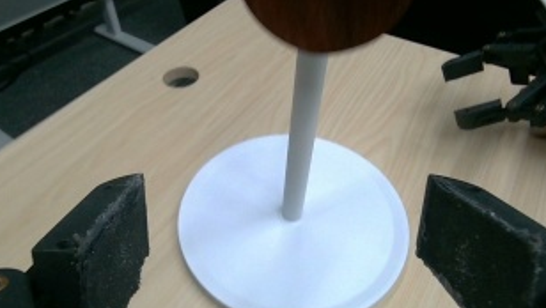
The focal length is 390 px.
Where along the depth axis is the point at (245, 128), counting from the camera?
45.9 cm
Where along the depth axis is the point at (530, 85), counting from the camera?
36.8 cm
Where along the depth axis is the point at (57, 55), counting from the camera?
176.4 cm
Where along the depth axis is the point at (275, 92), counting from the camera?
50.8 cm
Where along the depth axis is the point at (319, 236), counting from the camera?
34.4 cm
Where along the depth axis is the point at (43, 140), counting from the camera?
43.4 cm
